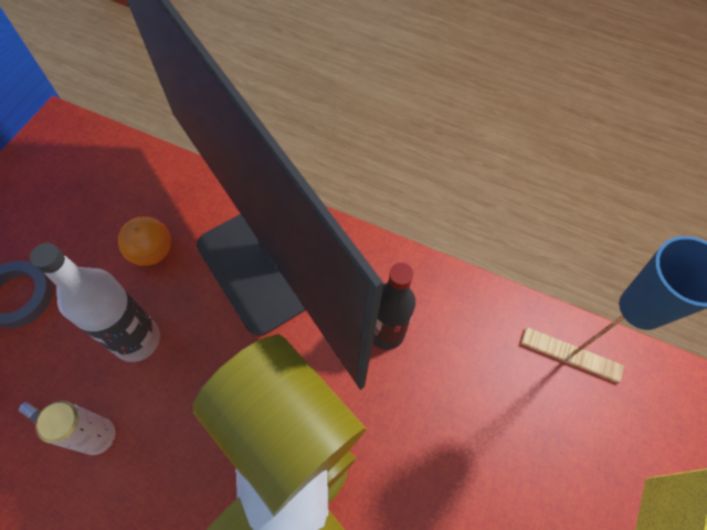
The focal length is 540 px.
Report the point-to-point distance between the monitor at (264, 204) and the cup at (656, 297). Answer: approx. 41.9 cm
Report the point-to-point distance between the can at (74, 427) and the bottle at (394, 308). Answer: approx. 43.7 cm
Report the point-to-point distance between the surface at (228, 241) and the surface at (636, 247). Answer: approx. 161.1 cm
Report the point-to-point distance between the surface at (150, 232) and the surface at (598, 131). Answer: approx. 192.6 cm
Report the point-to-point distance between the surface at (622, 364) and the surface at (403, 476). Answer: approx. 39.2 cm
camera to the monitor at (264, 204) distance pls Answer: approx. 63.3 cm
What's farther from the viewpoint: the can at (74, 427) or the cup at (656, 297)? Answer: the can
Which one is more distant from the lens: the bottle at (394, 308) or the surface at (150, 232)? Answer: the surface at (150, 232)
